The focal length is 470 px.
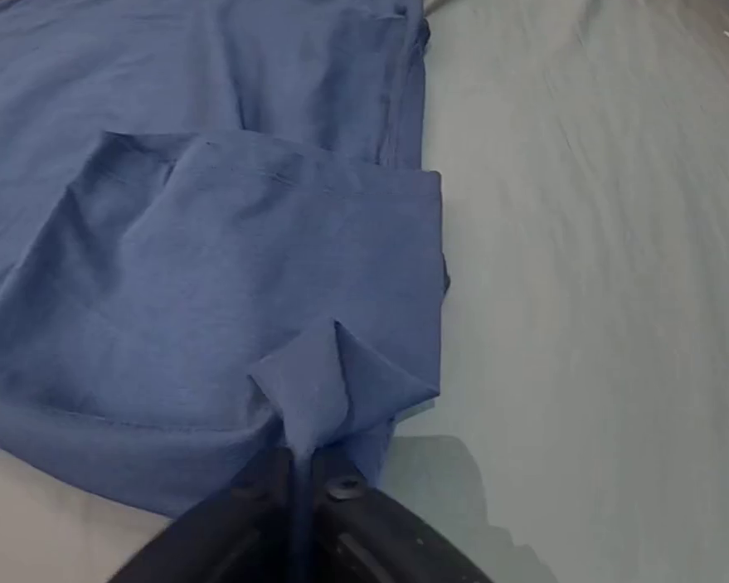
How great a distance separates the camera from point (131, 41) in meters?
0.306

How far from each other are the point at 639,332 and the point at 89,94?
35.5 cm

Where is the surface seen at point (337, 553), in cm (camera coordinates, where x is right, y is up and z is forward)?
(-0.4, -4.7, 7.6)

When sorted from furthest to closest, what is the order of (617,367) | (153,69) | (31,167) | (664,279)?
(153,69)
(31,167)
(664,279)
(617,367)

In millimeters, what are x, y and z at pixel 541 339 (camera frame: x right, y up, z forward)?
(73, -20, 186)

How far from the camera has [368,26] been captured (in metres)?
0.300

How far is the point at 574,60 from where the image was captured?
12.22 inches

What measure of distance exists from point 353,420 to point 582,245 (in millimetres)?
151

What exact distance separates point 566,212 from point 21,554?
0.282 m

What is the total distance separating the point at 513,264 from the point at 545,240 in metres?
0.024

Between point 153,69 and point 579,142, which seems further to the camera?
point 153,69

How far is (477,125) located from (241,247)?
0.530ft

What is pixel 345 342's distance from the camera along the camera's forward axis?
13.5 cm

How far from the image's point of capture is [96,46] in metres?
0.303

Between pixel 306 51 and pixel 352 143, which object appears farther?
pixel 306 51

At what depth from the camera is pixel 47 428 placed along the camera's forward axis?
0.127m

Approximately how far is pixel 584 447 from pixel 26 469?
21.2 centimetres

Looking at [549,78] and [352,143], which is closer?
[352,143]

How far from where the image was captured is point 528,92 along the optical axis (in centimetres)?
28.1

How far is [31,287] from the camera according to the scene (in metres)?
0.153

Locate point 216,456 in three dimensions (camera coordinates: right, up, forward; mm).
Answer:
(-40, -47, 123)

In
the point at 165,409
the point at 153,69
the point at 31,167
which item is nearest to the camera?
the point at 165,409

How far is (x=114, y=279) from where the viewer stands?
16.9 cm
